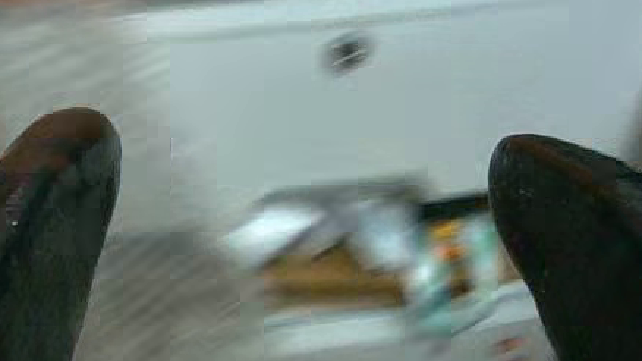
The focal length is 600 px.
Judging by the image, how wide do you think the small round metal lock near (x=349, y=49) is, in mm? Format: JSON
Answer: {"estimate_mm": 25}
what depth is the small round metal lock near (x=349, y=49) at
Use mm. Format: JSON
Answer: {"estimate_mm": 338}
